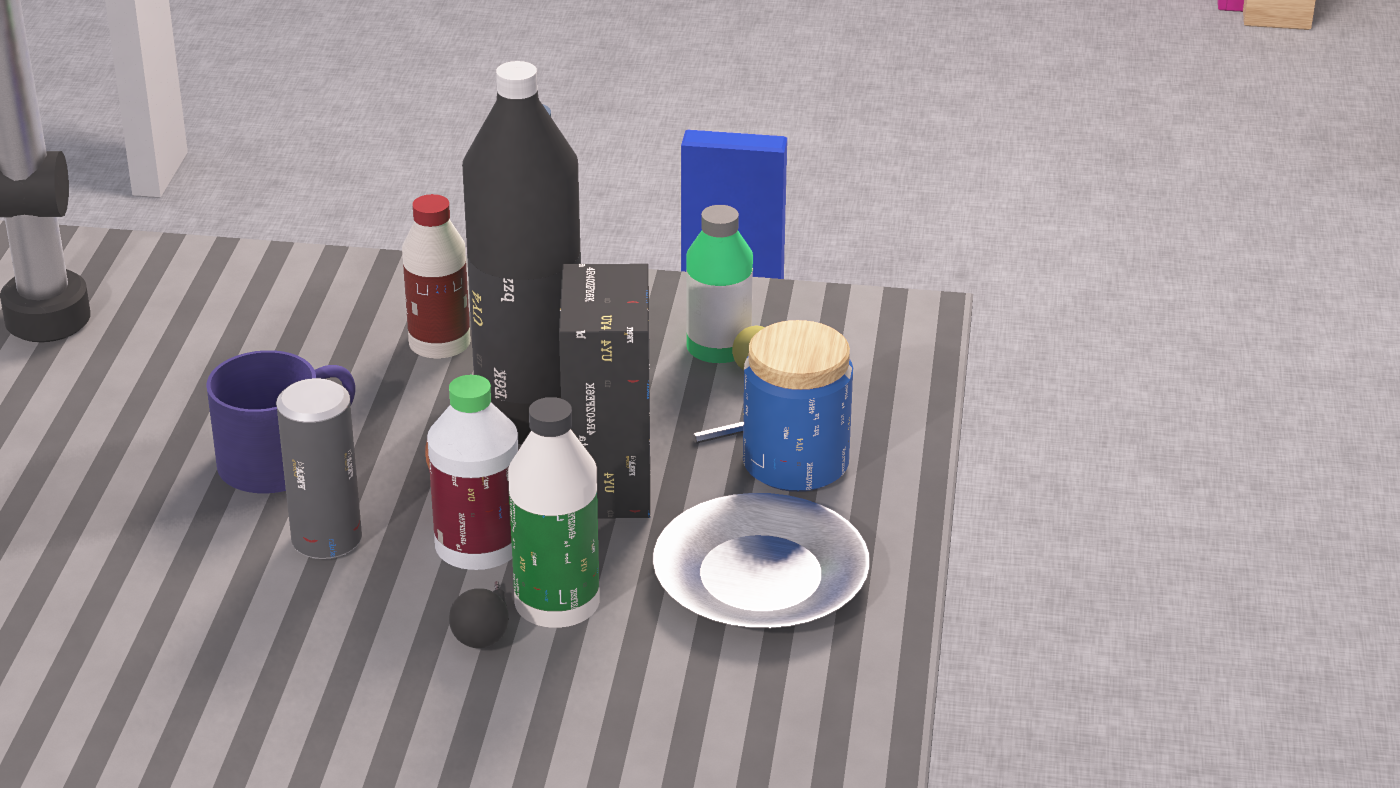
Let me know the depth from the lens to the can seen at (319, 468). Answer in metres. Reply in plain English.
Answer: I'd say 1.91 m.
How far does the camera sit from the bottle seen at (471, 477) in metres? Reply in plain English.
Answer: Around 1.91 m.
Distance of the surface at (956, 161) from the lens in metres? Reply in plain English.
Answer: 3.87 m or so.
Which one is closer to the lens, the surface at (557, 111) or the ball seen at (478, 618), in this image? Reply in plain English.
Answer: The ball seen at (478, 618) is nearer.
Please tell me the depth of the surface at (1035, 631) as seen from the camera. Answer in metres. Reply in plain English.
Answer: Maybe 2.98 m.
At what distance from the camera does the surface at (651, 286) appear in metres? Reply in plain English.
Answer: It's roughly 2.28 m from the lens.
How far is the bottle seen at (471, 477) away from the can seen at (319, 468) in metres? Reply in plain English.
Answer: Best guess: 0.11 m.
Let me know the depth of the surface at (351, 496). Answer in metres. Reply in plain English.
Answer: Depth: 1.94 m.
